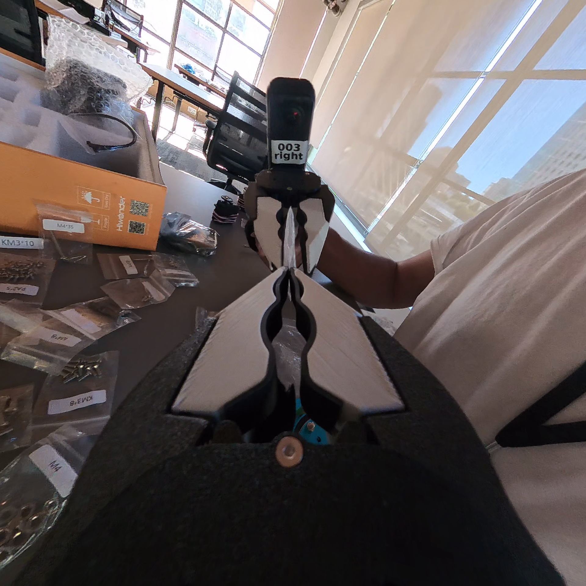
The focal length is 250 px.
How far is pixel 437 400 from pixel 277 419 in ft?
0.598

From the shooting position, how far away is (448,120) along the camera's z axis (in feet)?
7.462

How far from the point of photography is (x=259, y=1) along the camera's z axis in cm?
436.3

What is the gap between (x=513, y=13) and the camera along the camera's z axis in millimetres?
1886

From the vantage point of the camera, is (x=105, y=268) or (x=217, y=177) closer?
(x=105, y=268)

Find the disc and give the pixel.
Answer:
(309, 428)

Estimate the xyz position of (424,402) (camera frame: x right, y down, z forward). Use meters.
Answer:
(0.035, 0.029, 0.065)

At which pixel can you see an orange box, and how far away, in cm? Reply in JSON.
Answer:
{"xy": [79, 203], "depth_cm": 24.3}

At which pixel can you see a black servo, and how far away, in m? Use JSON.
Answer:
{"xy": [225, 212], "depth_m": 0.448}

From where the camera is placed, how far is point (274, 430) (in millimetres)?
212

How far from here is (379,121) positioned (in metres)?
3.103

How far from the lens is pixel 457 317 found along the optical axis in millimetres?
325

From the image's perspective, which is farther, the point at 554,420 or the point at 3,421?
the point at 554,420

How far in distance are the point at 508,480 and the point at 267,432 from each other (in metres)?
0.256

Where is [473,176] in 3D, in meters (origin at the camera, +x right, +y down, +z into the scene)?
(1.473, -0.949, 2.010)

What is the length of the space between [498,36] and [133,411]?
328.1cm

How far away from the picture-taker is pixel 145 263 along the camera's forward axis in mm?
292

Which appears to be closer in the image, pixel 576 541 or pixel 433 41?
pixel 576 541

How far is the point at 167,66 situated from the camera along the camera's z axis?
438.5 cm

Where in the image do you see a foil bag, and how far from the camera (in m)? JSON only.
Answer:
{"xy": [187, 234], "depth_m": 0.337}

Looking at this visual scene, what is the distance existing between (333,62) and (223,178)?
136.06 inches
